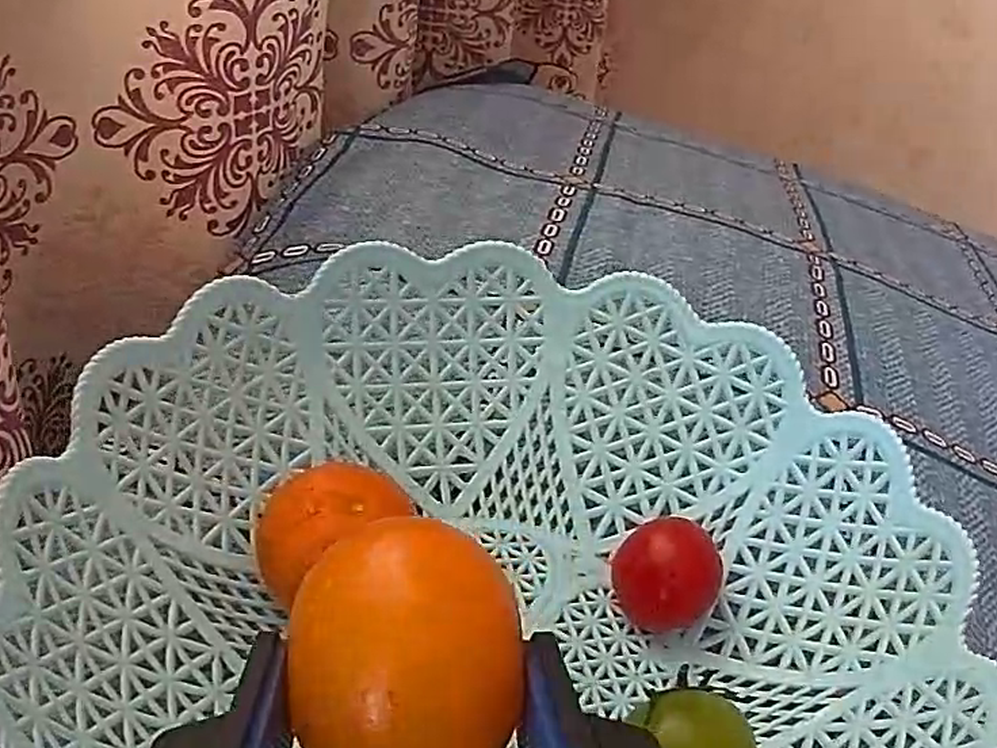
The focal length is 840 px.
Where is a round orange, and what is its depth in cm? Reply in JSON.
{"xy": [405, 629], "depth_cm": 10.6}
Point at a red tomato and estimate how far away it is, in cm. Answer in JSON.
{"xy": [668, 568], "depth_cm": 19.5}
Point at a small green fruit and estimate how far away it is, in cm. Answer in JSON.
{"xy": [706, 739], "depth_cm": 15.2}
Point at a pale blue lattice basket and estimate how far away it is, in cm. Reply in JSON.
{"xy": [541, 415], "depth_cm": 23.8}
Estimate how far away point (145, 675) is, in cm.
16.6
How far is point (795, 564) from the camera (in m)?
0.200
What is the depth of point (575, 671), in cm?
19.4
